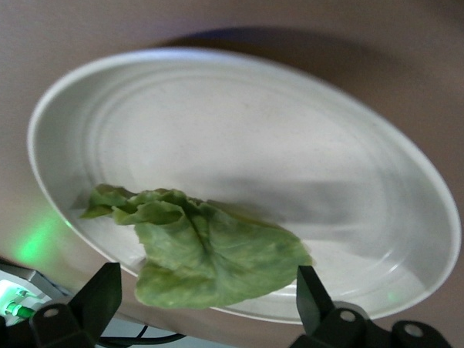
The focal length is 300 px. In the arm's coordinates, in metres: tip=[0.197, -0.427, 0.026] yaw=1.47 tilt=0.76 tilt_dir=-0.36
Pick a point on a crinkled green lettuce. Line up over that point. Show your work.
Crinkled green lettuce: pixel (203, 248)
Spot straight below the gripper: (217, 251)
Error right in the image ≈ -0.008 m
Error up in the image ≈ 0.001 m
Image right, in the arm's axes = (cos(yaw), sin(yaw)) = (cos(1.47), sin(1.47)) = (0.101, 0.995)
Image up, in the arm's axes = (-sin(yaw), cos(yaw)) = (-0.995, 0.101)
Move = error right × image right + error up × image up = -0.008 × (0.101, 0.995) + 0.001 × (-0.995, 0.101) = (-0.002, -0.008) m
Goal = tip + move = (0.197, -0.427) + (-0.002, -0.008) = (0.195, -0.435) m
Distance to move = √((-0.002)² + (-0.008)²) = 0.008 m
Lined up to begin with (within 0.02 m)? 0.008 < 0.02, so yes
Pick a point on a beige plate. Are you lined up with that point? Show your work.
Beige plate: pixel (326, 155)
Spot straight below the gripper: (217, 251)
Error right in the image ≈ 0.045 m
Error up in the image ≈ 0.079 m
Image right, in the arm's axes = (cos(yaw), sin(yaw)) = (cos(1.47), sin(1.47)) = (0.101, 0.995)
Image up, in the arm's axes = (-sin(yaw), cos(yaw)) = (-0.995, 0.101)
Move = error right × image right + error up × image up = 0.045 × (0.101, 0.995) + 0.079 × (-0.995, 0.101) = (-0.074, 0.053) m
Goal = tip + move = (0.197, -0.427) + (-0.074, 0.053) = (0.123, -0.374) m
Distance to move = √((-0.074)² + 0.053²) = 0.091 m
Lined up (within 0.02 m)? 0.091 ≥ 0.02, so no
